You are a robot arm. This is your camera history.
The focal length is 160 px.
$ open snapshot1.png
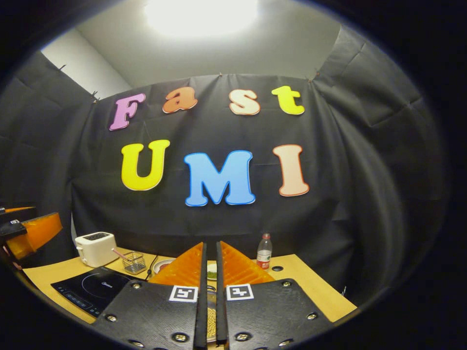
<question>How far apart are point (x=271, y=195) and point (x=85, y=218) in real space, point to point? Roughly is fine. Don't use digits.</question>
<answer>One thousand one hundred twenty-six millimetres</answer>
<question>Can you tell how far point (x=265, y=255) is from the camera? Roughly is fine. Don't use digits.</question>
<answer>Five hundred sixty-eight millimetres</answer>
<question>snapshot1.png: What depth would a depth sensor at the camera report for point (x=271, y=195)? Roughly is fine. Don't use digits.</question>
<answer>Seven hundred seventy-six millimetres</answer>
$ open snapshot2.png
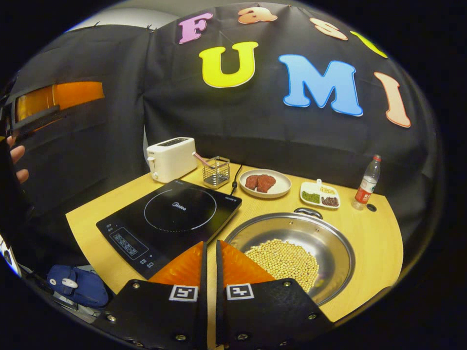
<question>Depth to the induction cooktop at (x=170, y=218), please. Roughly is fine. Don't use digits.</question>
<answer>Three hundred thirty-eight millimetres</answer>
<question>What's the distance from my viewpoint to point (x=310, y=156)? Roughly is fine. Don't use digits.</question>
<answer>Six hundred forty-eight millimetres</answer>
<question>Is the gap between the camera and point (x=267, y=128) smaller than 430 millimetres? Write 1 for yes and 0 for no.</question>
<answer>0</answer>
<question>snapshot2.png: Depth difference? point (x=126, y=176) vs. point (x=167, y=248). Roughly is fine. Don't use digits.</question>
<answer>Six hundred eighty-one millimetres</answer>
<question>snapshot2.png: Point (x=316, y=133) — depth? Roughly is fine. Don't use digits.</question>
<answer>Five hundred ninety-one millimetres</answer>
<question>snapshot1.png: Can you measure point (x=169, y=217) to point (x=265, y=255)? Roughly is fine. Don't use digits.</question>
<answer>Five hundred twenty-six millimetres</answer>
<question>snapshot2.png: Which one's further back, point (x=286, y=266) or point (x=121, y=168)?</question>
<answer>Point (x=121, y=168)</answer>
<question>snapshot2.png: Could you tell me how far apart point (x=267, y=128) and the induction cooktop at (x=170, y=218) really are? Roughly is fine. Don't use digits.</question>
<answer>Five hundred eighty-three millimetres</answer>
